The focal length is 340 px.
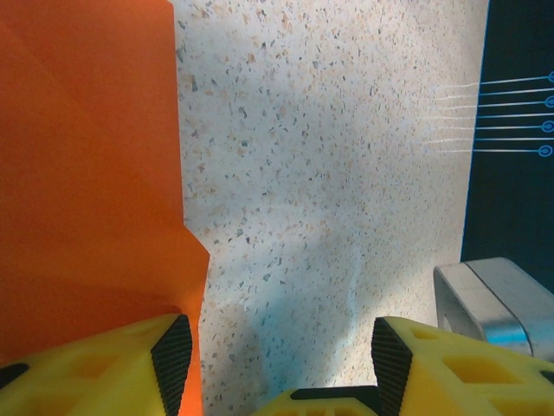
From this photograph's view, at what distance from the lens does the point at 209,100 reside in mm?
105

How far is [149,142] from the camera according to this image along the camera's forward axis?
89mm

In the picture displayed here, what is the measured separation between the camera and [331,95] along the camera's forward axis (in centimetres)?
16.3

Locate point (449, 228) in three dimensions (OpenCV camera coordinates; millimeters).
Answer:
(224, 27, 435)

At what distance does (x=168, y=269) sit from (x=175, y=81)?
0.053 m

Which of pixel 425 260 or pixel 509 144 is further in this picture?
pixel 509 144

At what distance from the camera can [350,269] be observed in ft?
0.664

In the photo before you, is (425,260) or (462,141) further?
(462,141)

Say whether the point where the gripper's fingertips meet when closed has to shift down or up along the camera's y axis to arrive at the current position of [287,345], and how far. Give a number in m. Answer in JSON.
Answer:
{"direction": "down", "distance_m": 0.030}

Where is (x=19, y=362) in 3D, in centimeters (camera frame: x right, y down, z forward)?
(-5.0, 3.0, 6.4)

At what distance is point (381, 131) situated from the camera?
0.713 feet

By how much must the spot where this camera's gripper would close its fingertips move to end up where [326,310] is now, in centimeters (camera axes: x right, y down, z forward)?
(2.6, 2.2, 9.0)

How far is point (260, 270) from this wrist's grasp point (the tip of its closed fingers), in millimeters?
43

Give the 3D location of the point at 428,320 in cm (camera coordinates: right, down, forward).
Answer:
(18.0, 13.3, 39.6)

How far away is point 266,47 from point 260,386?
0.137m

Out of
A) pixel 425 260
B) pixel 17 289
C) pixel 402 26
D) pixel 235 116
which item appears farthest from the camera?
pixel 425 260

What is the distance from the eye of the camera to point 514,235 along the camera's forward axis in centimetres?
54.7

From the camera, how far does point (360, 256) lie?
21.2 cm

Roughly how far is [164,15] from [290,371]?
153 mm

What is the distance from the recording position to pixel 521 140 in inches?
20.99

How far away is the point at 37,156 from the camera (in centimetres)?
6.8

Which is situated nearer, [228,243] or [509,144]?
[228,243]

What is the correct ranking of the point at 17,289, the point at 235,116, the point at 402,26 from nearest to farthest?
the point at 17,289 < the point at 235,116 < the point at 402,26

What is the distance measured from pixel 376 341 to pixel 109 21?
0.104 m

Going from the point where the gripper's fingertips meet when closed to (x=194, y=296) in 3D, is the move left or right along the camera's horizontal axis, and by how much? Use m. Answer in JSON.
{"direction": "left", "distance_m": 0.028}

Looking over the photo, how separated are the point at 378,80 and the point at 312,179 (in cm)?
9.3

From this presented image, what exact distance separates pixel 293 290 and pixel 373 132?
0.369 ft
